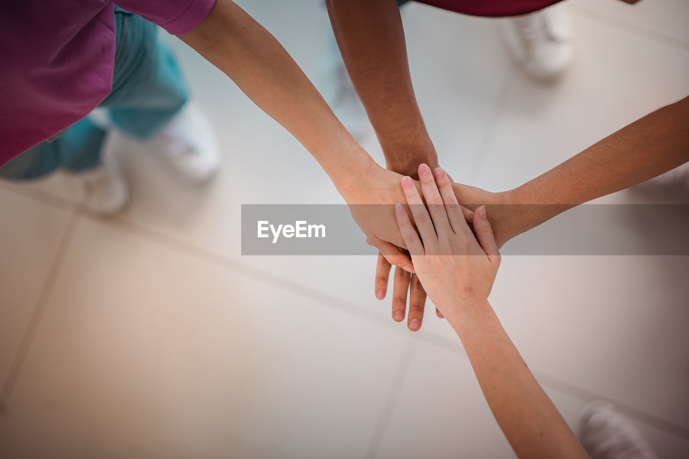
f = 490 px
| the white sneaker at (189, 146) depth (centimeters) | 117.6 |
